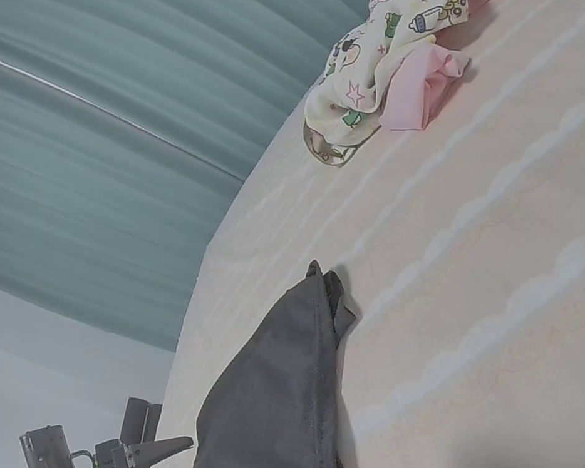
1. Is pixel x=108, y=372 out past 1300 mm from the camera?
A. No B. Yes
B
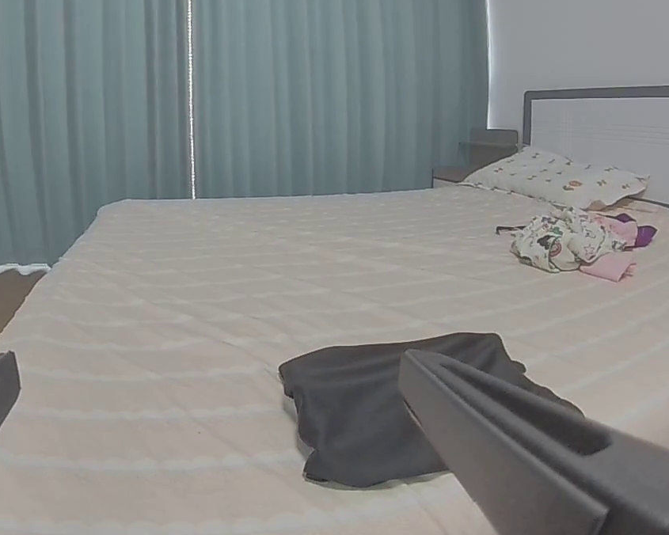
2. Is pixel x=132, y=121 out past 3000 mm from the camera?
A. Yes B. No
B
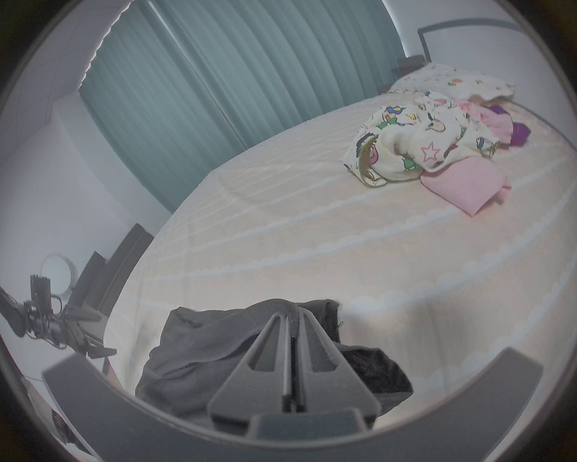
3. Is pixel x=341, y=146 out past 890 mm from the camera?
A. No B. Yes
A
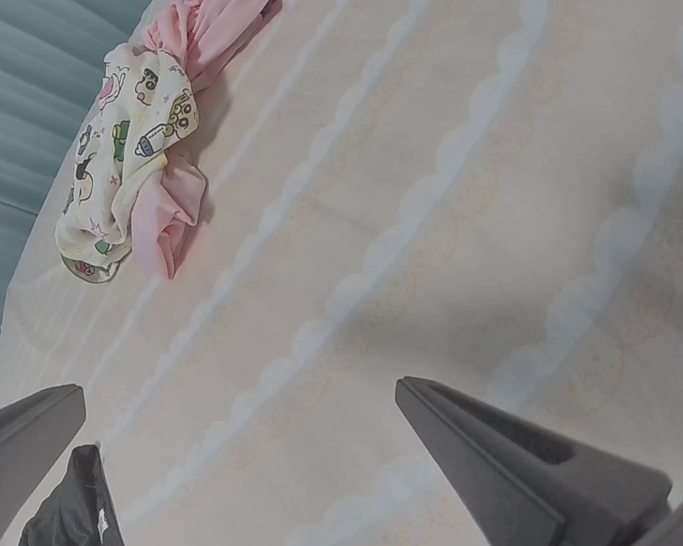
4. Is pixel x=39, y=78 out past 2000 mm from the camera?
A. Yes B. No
B
